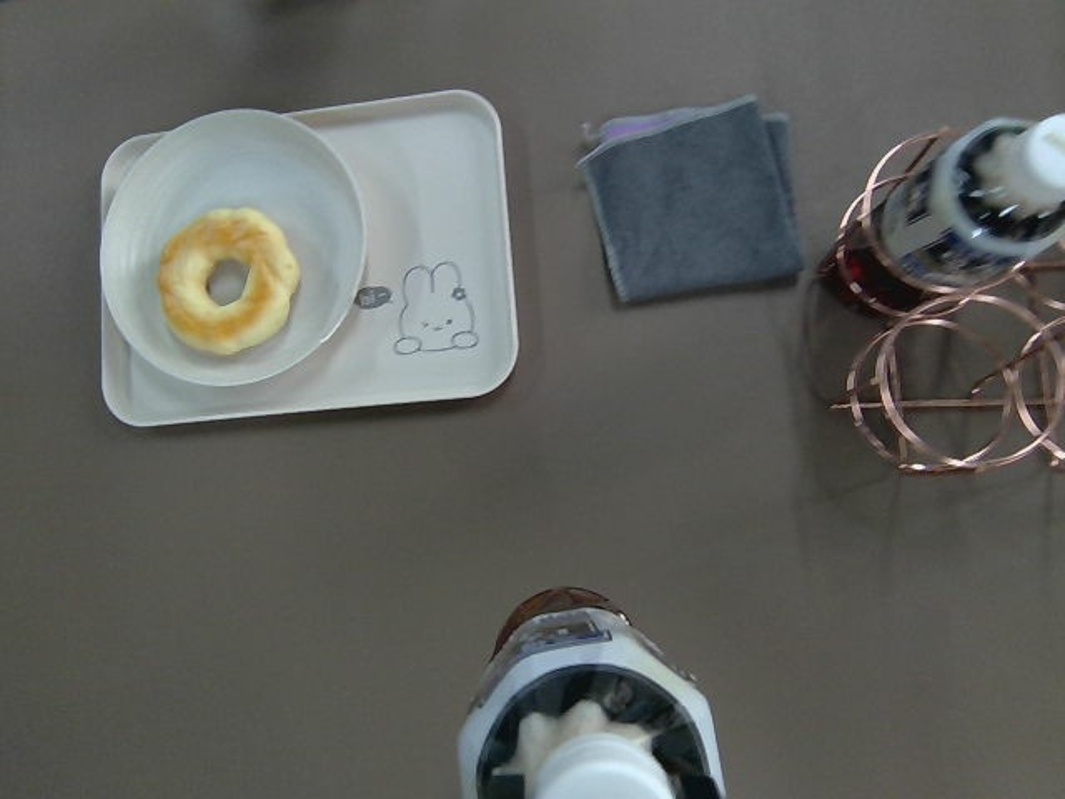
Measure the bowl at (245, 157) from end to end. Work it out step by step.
True size ≈ 20.0 cm
Edges: (232, 110), (232, 385)
Apparent size = 385 - 110 = 275 px
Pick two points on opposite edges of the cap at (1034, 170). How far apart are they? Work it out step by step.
True size ≈ 3.1 cm
Edges: (1034, 125), (1034, 207)
Apparent size = 207 - 125 = 82 px
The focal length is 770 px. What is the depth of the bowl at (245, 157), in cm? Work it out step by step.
Depth = focal length * true size / apparent size = 770 * 20.0 / 275 = 56.0 cm
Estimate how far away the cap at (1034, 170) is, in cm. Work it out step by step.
Depth = focal length * true size / apparent size = 770 * 3.1 / 82 = 29.1 cm
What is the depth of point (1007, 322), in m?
0.487
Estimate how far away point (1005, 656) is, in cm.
46.5
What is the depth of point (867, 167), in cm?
51.1
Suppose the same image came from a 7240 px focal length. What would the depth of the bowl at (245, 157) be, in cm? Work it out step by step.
Depth = focal length * true size / apparent size = 7240 * 20.0 / 275 = 526.5 cm
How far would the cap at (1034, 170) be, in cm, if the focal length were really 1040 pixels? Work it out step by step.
Depth = focal length * true size / apparent size = 1040 * 3.1 / 82 = 39.3 cm
